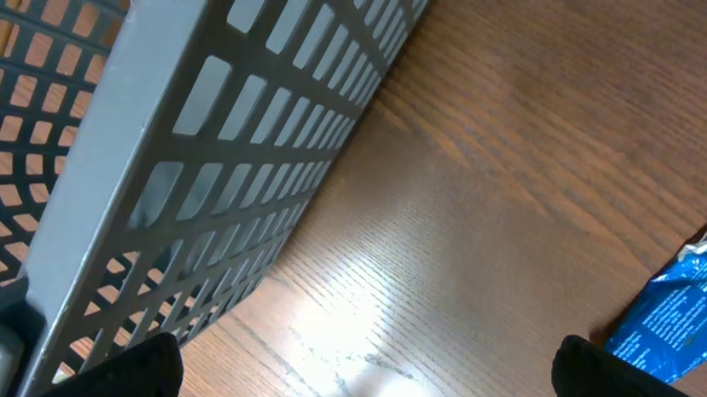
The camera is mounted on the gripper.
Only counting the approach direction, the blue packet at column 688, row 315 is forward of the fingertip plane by 5.7 inches.
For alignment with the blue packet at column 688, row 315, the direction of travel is right.
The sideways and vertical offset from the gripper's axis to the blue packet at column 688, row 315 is 9.0 inches right and 4.3 inches down.
